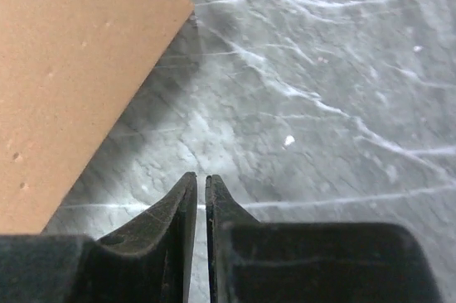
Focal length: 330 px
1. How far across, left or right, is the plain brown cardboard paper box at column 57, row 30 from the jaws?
Left 6.4cm.
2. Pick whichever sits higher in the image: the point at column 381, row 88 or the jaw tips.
The point at column 381, row 88.
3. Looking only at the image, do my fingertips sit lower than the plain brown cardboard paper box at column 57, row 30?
Yes.
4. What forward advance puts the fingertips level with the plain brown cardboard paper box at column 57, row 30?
4.2cm.
